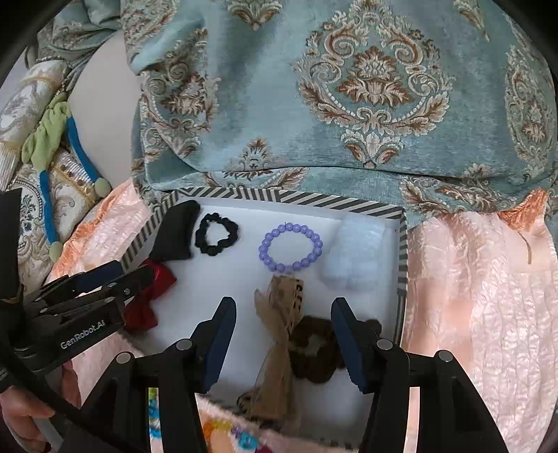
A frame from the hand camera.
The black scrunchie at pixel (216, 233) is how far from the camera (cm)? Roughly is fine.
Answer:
I'd say 28 cm.
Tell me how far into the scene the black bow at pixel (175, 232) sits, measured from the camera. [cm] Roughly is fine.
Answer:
It's roughly 26 cm from the lens.
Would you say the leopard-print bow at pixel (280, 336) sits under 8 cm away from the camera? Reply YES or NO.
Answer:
NO
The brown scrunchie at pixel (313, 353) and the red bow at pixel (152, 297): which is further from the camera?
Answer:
Looks like the red bow.
